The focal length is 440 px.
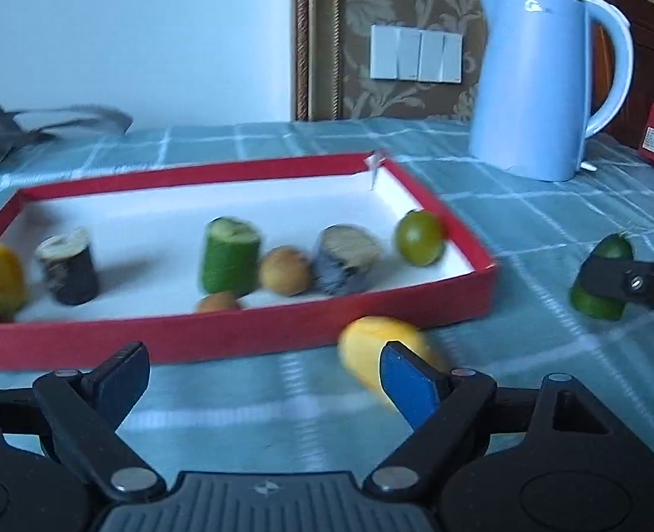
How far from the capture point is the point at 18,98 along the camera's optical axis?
0.599 metres

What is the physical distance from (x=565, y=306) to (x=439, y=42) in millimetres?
577

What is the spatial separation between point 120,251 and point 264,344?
142 mm

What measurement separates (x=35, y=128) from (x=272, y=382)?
20.54 inches

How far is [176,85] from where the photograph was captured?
2.216 ft

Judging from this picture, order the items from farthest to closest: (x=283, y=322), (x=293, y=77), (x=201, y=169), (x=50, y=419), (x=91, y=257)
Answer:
(x=293, y=77), (x=201, y=169), (x=91, y=257), (x=283, y=322), (x=50, y=419)

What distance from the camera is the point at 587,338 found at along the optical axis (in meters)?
0.243

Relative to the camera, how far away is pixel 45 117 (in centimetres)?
47.9

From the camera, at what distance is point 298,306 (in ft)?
0.664

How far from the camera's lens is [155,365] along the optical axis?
0.675 ft

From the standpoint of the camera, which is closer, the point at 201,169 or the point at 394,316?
the point at 394,316

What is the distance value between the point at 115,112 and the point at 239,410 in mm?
494

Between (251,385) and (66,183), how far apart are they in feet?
0.798

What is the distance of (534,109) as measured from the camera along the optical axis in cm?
45.4

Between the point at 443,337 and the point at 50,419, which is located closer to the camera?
the point at 50,419

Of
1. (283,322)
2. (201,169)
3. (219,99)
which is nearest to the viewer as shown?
(283,322)

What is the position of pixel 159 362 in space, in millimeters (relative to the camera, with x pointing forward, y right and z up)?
(202, -80, -48)

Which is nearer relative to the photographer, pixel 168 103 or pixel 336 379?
pixel 336 379

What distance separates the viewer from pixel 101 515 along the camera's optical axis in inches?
1.98

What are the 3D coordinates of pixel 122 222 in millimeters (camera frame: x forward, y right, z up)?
(319, -158, 33)

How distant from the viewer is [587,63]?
16.97 inches

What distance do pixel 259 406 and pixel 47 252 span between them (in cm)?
15.0

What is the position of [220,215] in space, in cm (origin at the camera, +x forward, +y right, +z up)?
(33.8, -8.2, 3.9)
